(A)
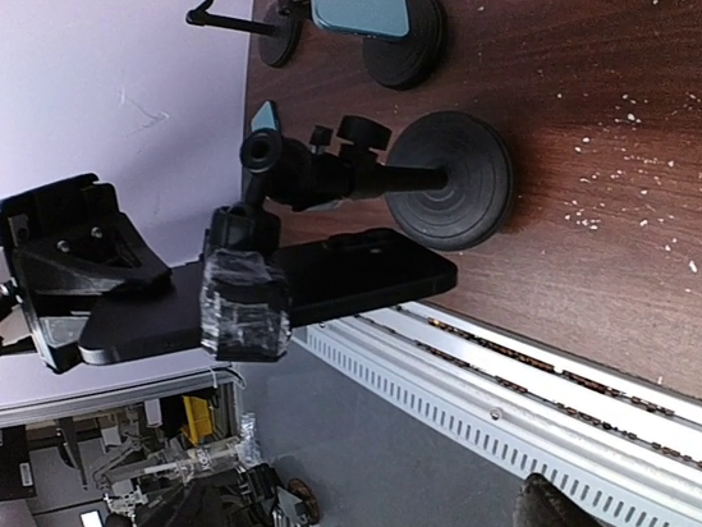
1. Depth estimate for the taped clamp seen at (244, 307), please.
128 millimeters
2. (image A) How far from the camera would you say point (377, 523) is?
526 millimeters
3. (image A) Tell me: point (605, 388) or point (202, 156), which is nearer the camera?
point (605, 388)
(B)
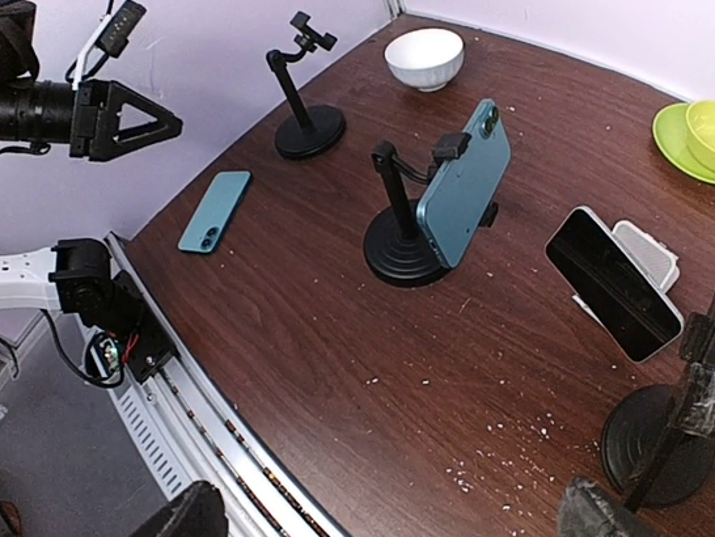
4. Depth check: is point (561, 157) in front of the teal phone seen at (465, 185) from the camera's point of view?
no
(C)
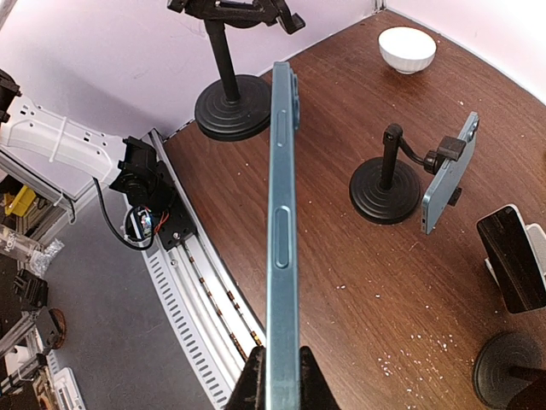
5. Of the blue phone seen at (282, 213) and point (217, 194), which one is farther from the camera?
point (217, 194)
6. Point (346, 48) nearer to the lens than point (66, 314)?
no
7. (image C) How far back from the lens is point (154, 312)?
435 millimeters
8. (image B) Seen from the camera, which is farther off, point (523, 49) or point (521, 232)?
point (523, 49)
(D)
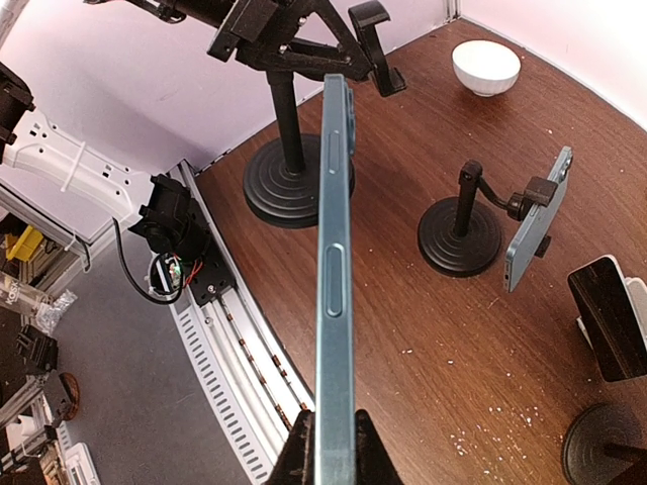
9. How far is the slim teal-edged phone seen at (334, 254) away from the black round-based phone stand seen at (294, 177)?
257 millimeters
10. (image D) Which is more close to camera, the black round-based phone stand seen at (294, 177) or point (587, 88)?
the black round-based phone stand seen at (294, 177)
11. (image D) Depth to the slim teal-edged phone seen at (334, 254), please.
78 millimeters
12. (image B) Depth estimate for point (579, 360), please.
374 millimeters
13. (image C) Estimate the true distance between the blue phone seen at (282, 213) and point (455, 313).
377 millimeters
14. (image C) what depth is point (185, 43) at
532 millimeters
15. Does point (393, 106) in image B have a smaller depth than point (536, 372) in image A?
no
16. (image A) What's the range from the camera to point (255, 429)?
804 millimeters
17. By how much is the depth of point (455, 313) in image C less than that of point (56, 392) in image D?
116 millimeters
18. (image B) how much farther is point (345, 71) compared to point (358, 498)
368 millimeters
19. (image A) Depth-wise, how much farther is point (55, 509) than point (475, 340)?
2890 millimeters
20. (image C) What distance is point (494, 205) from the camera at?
369 millimeters
